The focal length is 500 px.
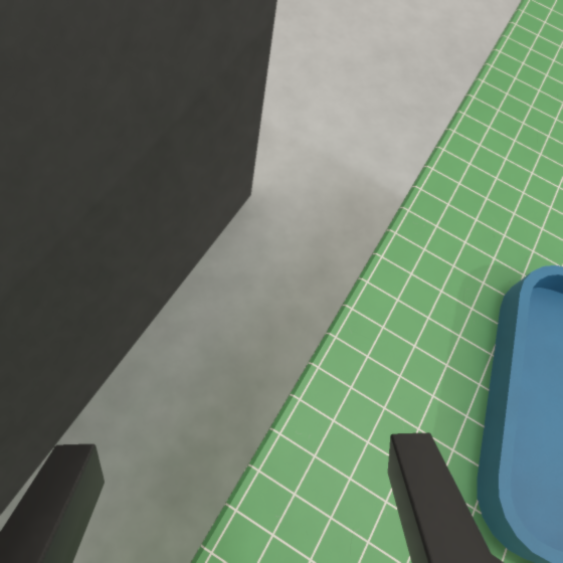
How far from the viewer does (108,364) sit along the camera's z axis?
899 mm

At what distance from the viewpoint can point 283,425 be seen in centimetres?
27.0

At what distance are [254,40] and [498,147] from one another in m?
0.468

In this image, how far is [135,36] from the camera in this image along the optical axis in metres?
0.475

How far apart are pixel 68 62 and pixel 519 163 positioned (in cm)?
36.9

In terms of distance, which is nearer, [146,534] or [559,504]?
[559,504]

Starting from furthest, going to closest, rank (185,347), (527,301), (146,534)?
1. (185,347)
2. (146,534)
3. (527,301)

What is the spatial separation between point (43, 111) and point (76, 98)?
0.127 ft

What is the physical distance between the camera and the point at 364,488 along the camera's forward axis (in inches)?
10.30

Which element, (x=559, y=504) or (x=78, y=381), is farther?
(x=78, y=381)

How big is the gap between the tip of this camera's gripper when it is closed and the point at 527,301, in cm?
24.1

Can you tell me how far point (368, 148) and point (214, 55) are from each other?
694 millimetres

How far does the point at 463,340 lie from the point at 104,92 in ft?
1.295

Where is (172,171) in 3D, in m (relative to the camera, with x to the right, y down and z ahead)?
(-0.154, -0.156, 0.708)

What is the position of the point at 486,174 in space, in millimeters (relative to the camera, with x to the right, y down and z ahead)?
(149, -78, 363)

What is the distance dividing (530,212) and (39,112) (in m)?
0.394

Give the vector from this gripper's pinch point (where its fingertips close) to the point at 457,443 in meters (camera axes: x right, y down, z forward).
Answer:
(0.106, 0.050, 0.165)

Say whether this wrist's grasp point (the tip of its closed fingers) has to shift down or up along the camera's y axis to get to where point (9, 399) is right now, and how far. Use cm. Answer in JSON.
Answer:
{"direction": "down", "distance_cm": 11.0}

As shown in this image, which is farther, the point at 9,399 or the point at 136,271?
the point at 136,271

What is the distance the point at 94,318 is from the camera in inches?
29.00

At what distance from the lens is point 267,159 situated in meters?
1.203

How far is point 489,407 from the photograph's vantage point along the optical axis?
28.6cm

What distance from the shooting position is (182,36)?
54.7 centimetres

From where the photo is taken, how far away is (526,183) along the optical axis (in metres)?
0.365

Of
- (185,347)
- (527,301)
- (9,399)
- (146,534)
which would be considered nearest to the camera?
(527,301)

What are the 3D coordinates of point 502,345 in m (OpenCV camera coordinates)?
(0.131, 0.038, 0.297)

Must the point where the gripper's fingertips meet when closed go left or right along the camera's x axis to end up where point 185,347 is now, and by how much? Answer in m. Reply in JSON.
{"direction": "left", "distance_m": 0.180}
